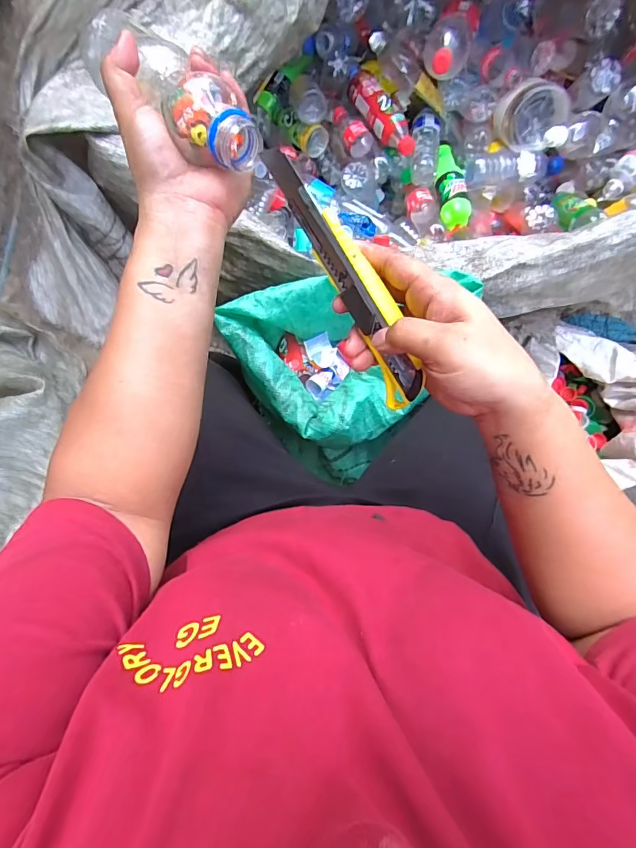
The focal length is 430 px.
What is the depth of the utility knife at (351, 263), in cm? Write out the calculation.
Opposite edges: (279, 149), (411, 402)
Physical size parallel to the image plane ≈ 17.7 cm
Apparent size = √((411 - 279)² + (402 - 149)²) = 285 px
Depth = focal length · physical size / apparent size = 430 · 17.7 / 285 = 26.7 cm
